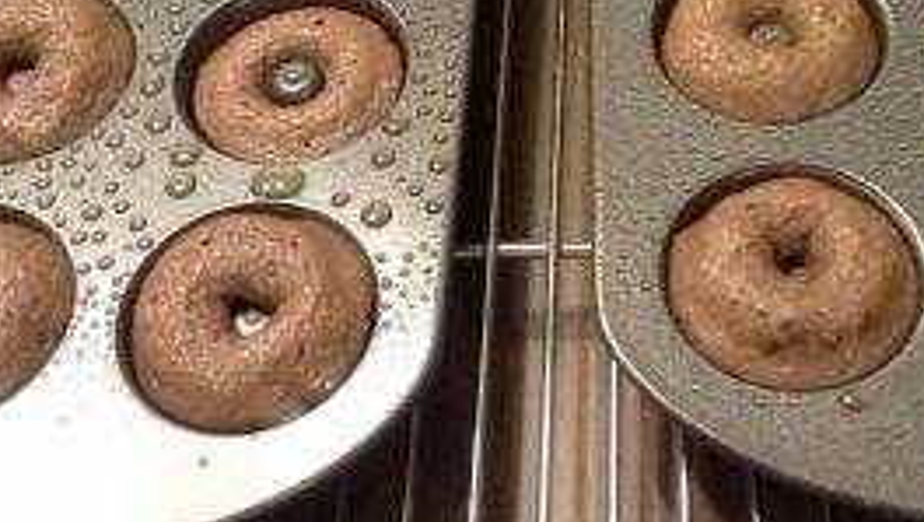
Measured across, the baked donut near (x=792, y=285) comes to 5.8 centimeters.
